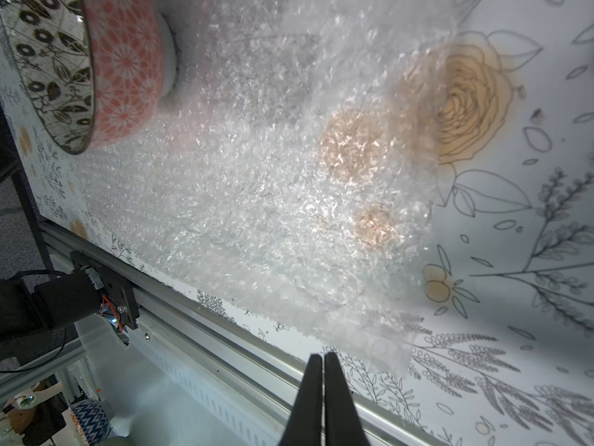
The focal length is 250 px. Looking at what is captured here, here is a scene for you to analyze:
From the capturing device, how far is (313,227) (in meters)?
0.140

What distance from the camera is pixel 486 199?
87 millimetres

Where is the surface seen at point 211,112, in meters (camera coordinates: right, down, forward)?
(-0.054, -0.066, 0.166)

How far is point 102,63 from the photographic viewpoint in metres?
0.128

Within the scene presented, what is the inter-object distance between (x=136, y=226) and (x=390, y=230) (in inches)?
10.64

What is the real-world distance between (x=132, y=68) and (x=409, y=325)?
18.7 cm

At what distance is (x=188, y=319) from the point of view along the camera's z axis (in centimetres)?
27.3

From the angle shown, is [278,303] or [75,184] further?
[75,184]

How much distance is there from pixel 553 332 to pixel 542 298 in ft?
0.043

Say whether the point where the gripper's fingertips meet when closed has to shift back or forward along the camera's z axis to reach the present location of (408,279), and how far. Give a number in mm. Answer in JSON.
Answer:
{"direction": "forward", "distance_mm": 19}

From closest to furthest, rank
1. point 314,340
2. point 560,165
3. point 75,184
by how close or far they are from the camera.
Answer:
point 560,165 < point 314,340 < point 75,184

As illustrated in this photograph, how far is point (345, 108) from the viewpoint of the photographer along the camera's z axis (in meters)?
0.112

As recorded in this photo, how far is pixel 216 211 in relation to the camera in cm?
18.9

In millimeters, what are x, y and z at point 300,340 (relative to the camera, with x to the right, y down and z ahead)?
(4, 75, 170)

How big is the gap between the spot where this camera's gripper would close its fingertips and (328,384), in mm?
20

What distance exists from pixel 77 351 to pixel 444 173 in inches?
33.62

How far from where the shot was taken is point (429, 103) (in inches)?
3.59

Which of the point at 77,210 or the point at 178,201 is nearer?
the point at 178,201

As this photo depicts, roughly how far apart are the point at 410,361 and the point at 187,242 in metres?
0.192

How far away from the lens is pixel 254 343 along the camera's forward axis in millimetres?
206

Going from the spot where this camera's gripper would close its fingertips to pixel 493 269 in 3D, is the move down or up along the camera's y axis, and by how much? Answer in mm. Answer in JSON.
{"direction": "up", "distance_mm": 34}

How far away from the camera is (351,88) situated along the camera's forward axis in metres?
0.108

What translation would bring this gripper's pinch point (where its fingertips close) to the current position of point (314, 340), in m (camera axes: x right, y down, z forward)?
(0.003, 0.020, 0.068)

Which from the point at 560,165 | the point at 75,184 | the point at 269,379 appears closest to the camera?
the point at 560,165

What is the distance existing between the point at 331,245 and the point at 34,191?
62.4cm

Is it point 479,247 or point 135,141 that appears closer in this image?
point 479,247

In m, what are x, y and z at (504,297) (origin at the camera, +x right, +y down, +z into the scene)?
(0.082, 0.027, 0.091)
